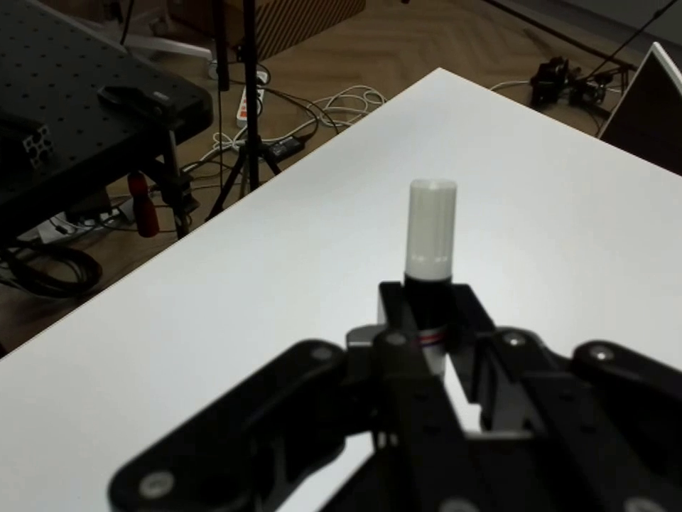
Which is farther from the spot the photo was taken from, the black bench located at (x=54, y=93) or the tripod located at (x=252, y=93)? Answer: The tripod.
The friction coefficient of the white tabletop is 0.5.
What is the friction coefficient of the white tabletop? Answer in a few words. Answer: It is 0.5.
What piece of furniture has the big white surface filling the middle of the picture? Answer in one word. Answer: Table
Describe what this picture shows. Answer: A black robotic gripper holds an upright, white-capped cylindrical object above a white table, with a black perforated bench, a stand and tangled cables on the wooden floor behind.
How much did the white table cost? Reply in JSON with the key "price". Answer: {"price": "cannot tell from the photo"}
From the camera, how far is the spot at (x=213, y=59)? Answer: 2083 mm.
